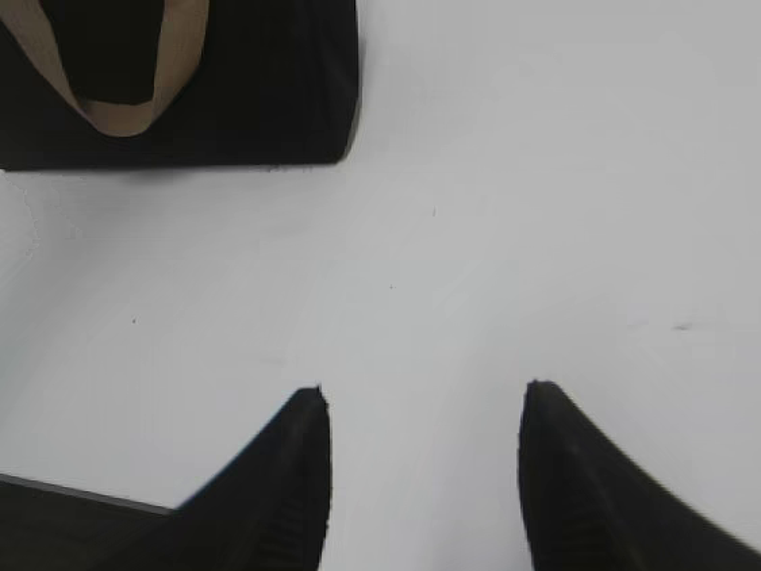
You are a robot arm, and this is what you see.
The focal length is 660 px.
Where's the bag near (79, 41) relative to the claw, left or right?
left
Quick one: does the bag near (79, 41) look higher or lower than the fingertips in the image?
higher
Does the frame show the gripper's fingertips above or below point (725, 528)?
above
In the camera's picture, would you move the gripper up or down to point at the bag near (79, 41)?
up
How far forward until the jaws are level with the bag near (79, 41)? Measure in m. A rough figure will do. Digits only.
0.33
